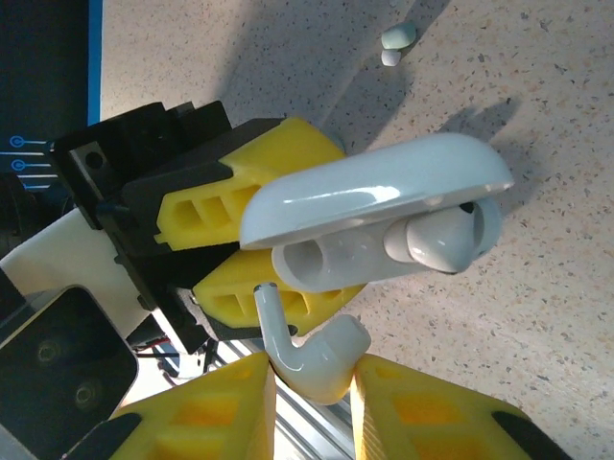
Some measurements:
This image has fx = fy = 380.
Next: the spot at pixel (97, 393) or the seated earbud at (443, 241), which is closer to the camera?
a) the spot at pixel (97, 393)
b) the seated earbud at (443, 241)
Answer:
b) the seated earbud at (443, 241)
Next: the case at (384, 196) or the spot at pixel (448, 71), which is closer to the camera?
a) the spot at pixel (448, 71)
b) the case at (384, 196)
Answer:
b) the case at (384, 196)
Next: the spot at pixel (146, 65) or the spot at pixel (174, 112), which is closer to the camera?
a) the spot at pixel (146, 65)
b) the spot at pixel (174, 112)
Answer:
b) the spot at pixel (174, 112)
